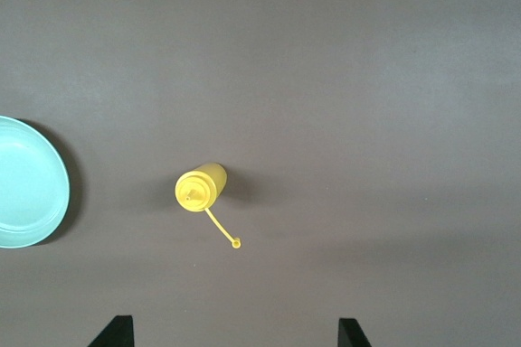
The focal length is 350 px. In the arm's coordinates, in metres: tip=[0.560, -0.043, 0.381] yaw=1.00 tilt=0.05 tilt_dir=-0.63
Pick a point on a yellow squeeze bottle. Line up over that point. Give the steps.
Yellow squeeze bottle: pixel (198, 188)
Spot straight below the gripper: (253, 196)
Error right in the picture: about -0.058 m
Error up in the picture: about 0.033 m
Picture right, in the arm's axes = (cos(yaw), sin(yaw)) = (cos(1.00), sin(1.00)) = (0.540, 0.841)
Picture up, in the arm's axes = (-sin(yaw), cos(yaw)) = (-0.841, 0.540)
Move = error right * picture right + error up * picture up = -0.058 * (0.540, 0.841) + 0.033 * (-0.841, 0.540) = (-0.059, -0.031) m
Target = tip + move = (0.560, -0.043) + (-0.059, -0.031) = (0.501, -0.074) m
Length of the move = sqrt((-0.059)^2 + (-0.031)^2) = 0.067 m
Already lined up (within 0.02 m)? 0.067 >= 0.02, so no
